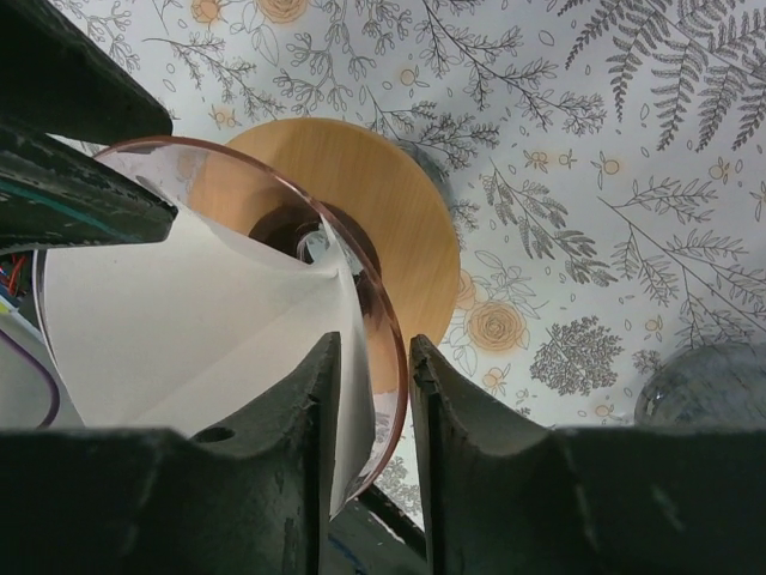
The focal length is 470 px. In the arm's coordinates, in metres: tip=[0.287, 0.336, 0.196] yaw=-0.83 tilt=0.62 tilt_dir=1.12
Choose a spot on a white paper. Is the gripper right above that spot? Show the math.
White paper: pixel (171, 332)
Going straight down, the gripper lands at: (400, 301)
Offset right in the picture ≈ -0.051 m
Offset up in the picture ≈ 0.011 m (as if seen from straight overhead; perspective puts the point's pixel below the landing spot)
Picture right, in the arm's axes = (cos(yaw), sin(yaw)) = (cos(-0.83), sin(-0.83)) = (0.675, -0.738)
Picture up, in the arm's axes = (-sin(yaw), cos(yaw)) = (0.738, 0.675)
Move = offset right × picture right + offset up × picture up = -0.051 × (0.675, -0.738) + 0.011 × (0.738, 0.675) = (-0.026, 0.045) m
Target = tip + move = (0.287, 0.336) + (-0.026, 0.045) = (0.261, 0.381) m
Distance to move = √((-0.026)² + 0.045²) = 0.052 m
Lined up (within 0.02 m)? 0.052 ≥ 0.02, so no
